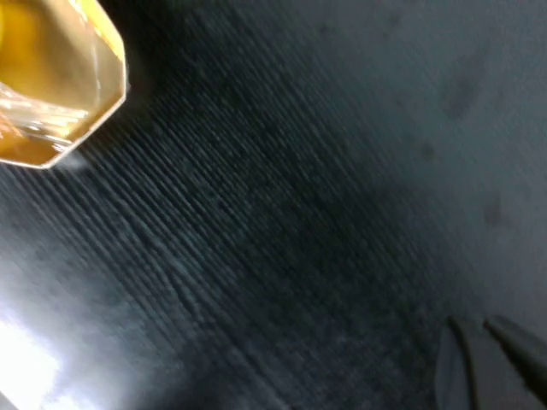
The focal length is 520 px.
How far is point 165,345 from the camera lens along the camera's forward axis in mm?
348

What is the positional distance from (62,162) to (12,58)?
0.07m

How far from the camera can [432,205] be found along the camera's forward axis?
0.36m

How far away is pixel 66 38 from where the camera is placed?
12.46 inches

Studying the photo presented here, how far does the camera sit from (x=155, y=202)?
1.104 ft

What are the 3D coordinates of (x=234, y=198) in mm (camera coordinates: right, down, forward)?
(-25, -12, 343)

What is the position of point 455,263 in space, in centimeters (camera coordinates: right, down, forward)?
(13.0, 3.4, 36.8)

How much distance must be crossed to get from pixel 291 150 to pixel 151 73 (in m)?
0.10

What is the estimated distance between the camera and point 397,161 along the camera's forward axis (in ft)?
1.17

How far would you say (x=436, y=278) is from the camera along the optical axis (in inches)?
14.49

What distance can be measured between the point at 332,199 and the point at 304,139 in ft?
0.15

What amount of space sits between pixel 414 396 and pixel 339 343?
0.229ft

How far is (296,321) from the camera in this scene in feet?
1.18

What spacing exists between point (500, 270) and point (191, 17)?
0.27 metres

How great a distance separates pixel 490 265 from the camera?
0.37 m

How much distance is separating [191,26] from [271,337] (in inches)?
8.34

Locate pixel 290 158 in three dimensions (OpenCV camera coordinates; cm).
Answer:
(1.2, -3.9, 34.5)

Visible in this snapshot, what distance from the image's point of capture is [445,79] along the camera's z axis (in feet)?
1.16
